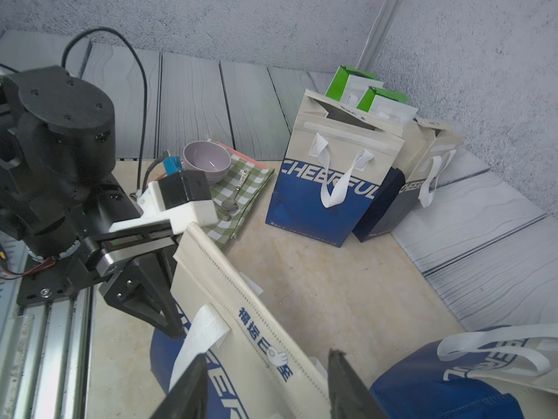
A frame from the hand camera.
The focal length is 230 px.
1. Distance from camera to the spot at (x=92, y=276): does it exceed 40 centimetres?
No.
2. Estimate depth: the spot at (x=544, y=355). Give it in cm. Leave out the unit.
25.4
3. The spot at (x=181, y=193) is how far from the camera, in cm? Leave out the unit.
18.5
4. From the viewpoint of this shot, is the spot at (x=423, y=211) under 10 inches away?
No.
